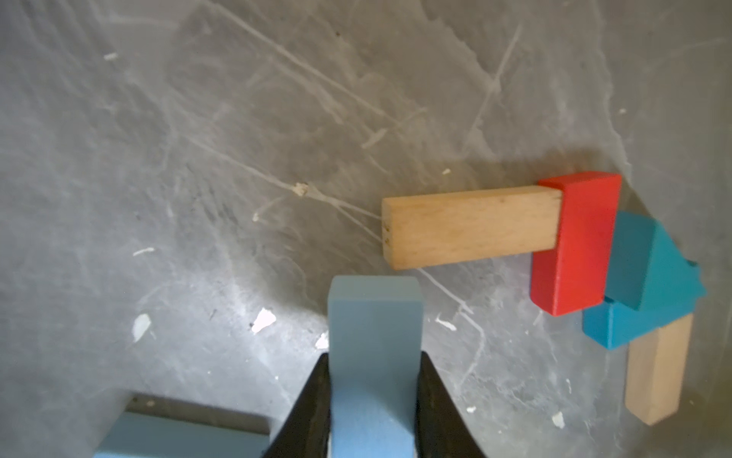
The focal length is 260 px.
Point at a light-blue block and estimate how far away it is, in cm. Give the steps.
Pixel: (374, 306)
Edges: (329, 366), (419, 366)
Span in pixels = 419 - 329 = 90 px
Physical span ≈ 2.7 cm
Depth = focal length · physical span / span in pixels = 260 · 2.7 / 90 = 7.8 cm
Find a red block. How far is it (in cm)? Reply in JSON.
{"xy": [570, 268], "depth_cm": 11.6}
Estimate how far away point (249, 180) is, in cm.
9.2
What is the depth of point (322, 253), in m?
0.10
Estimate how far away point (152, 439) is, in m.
0.10
